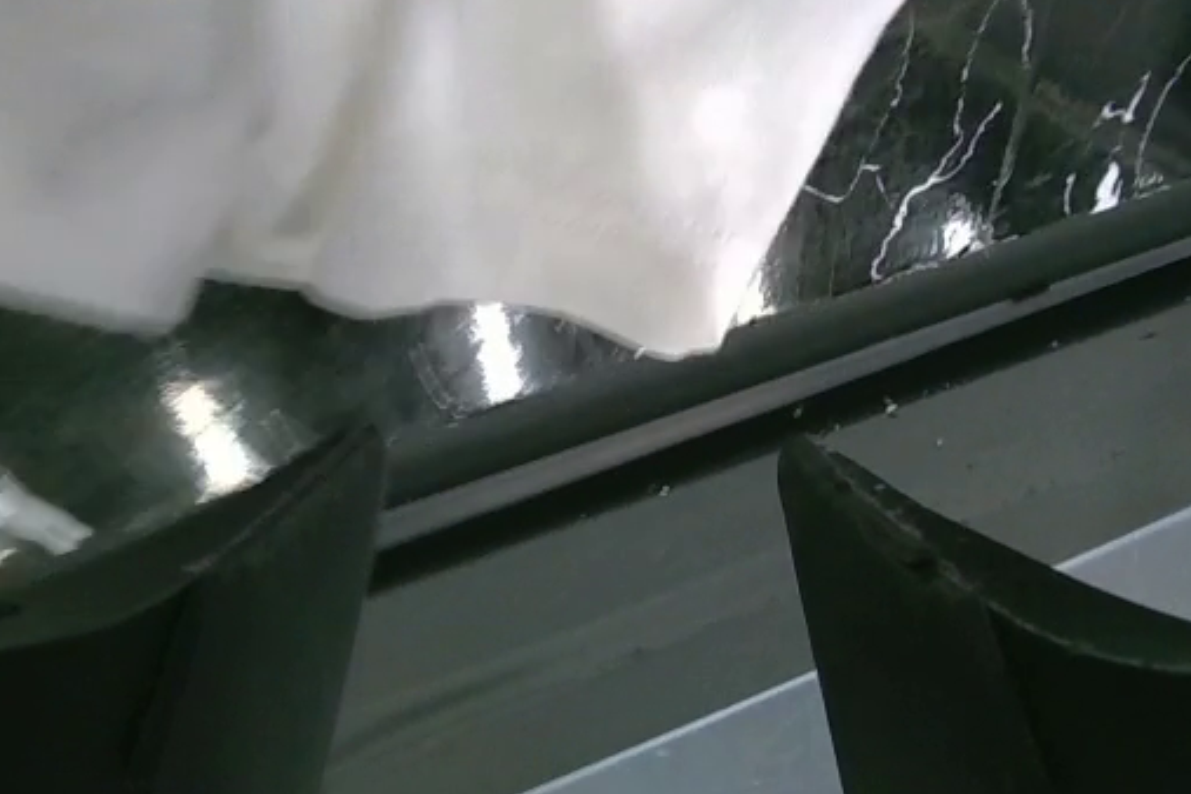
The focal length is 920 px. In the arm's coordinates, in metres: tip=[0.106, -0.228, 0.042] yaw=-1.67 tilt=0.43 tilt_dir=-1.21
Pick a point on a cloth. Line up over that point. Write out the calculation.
Cloth: at (379, 36)
Going straight down, the gripper lands at: (521, 340)
Offset right in the image ~ -0.019 m
Offset up in the image ~ 0.063 m
Image right, in the arm's axes = (cos(yaw), sin(yaw)) = (cos(-1.67), sin(-1.67)) = (-0.099, -0.995)
Image up, in the arm's axes = (-sin(yaw), cos(yaw)) = (0.995, -0.099)
Move = offset right * image right + offset up * image up = -0.019 * (-0.099, -0.995) + 0.063 * (0.995, -0.099) = (0.065, 0.013) m
Target = tip + move = (0.106, -0.228) + (0.065, 0.013) = (0.171, -0.215) m
Length of the move = sqrt(0.065**2 + 0.013**2) = 0.066 m
Lined up already (within 0.02 m)? 0.066 >= 0.02, so no
